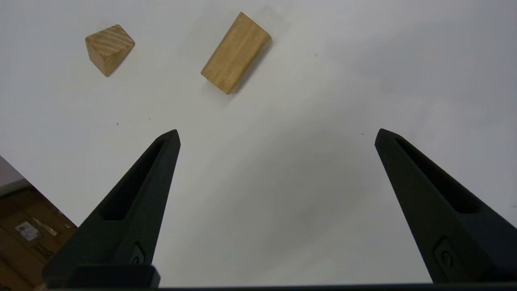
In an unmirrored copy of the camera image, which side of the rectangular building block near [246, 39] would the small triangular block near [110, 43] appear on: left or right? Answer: left
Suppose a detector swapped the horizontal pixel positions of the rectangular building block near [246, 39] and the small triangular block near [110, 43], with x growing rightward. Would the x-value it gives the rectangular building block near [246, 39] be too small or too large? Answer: too small
